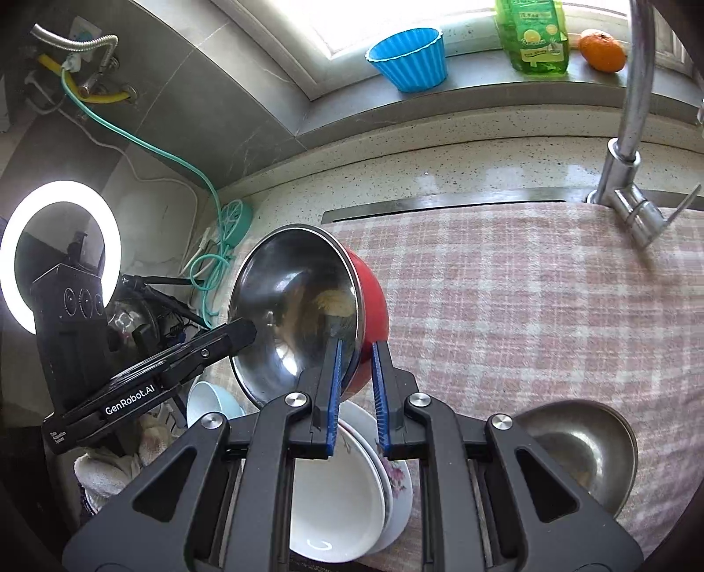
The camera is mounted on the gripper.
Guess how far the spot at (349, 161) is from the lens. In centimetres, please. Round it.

Approximately 43cm

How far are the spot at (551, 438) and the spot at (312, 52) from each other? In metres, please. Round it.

Approximately 0.61m

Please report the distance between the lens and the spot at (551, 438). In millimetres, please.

Approximately 152mm

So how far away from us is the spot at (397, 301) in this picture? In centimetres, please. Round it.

Approximately 28cm

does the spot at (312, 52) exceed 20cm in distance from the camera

Yes

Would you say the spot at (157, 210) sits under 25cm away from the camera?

No

